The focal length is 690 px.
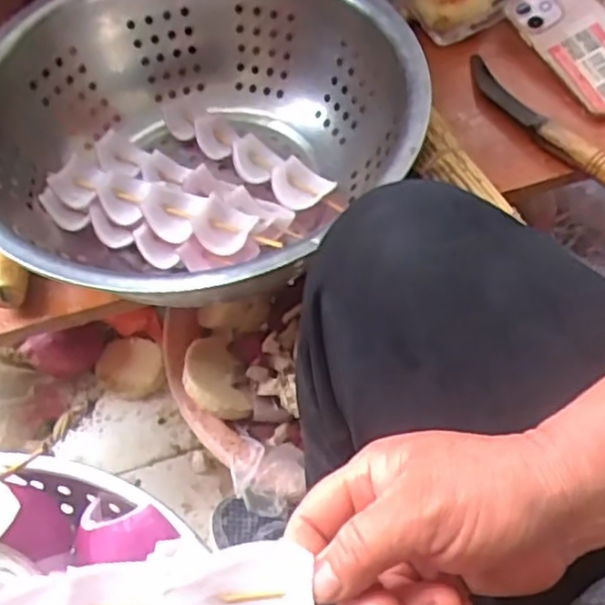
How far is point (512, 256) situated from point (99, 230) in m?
0.37

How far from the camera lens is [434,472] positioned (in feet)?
0.88

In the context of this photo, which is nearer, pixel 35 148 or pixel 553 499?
pixel 553 499

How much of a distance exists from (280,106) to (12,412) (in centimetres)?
45.8

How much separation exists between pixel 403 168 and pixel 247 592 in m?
0.33

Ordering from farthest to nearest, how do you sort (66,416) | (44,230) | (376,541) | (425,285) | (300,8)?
(66,416) → (300,8) → (44,230) → (425,285) → (376,541)

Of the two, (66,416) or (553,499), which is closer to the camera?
(553,499)

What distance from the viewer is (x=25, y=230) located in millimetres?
554

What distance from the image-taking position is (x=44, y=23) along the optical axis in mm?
574

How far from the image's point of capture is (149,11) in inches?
25.47

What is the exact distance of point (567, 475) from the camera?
0.880ft

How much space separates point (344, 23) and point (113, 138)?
233mm

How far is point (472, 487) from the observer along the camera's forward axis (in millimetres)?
261

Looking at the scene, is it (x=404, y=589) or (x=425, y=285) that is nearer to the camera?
(x=404, y=589)

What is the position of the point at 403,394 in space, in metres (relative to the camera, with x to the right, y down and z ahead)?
(0.050, 0.046, 0.342)

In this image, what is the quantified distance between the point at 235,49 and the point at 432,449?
520 millimetres

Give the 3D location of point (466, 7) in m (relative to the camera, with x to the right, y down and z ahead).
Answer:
(0.178, -0.318, 0.767)

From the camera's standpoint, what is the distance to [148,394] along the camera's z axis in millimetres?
841

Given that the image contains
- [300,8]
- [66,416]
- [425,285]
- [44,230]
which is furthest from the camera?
[66,416]

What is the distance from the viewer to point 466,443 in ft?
0.92

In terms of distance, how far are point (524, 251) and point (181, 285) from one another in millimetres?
214

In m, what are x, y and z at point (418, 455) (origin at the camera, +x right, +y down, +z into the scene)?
(0.047, 0.062, 0.278)

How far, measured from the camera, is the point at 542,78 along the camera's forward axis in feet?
2.46
